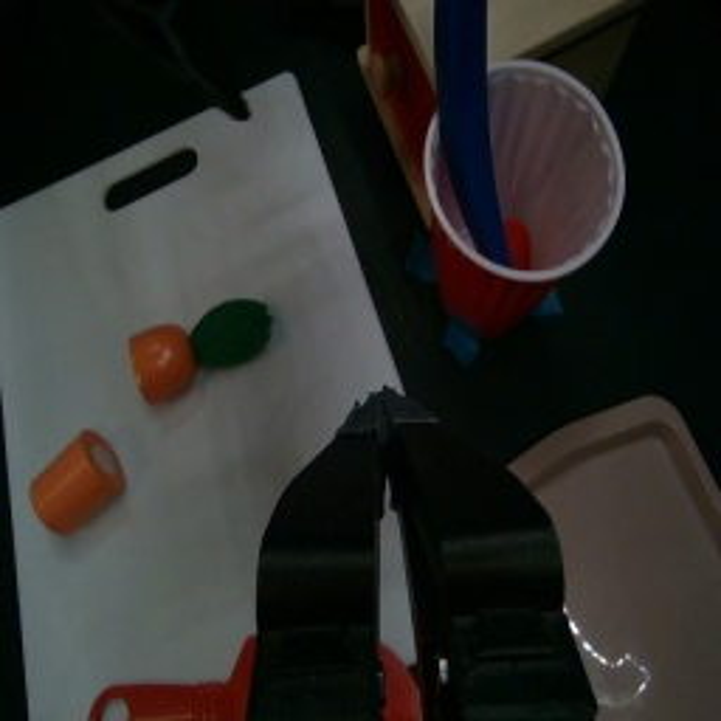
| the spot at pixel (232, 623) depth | 27 centimetres |
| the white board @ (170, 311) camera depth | 33 centimetres |
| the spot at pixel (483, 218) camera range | 25 centimetres |
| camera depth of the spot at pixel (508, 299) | 24 centimetres |
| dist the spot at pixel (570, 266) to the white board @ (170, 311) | 27 centimetres |
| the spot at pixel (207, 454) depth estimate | 30 centimetres |
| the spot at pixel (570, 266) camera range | 21 centimetres |
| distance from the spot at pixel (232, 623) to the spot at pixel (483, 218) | 23 centimetres |
